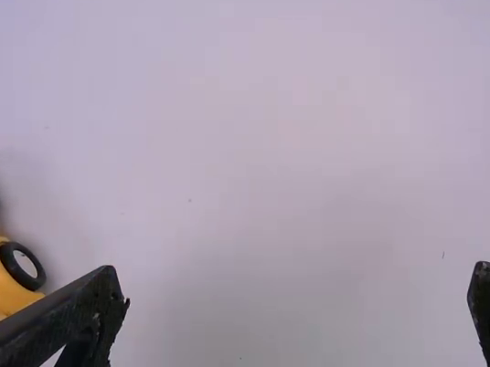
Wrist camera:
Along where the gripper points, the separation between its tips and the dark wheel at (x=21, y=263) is 2 inches.
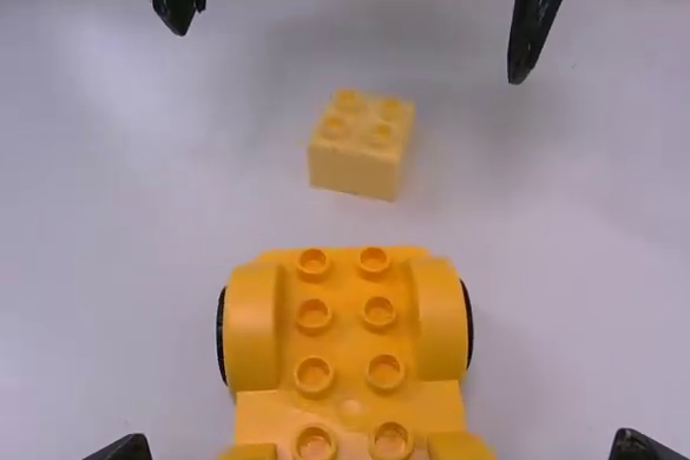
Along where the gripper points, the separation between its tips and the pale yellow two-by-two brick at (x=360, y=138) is 4 inches.
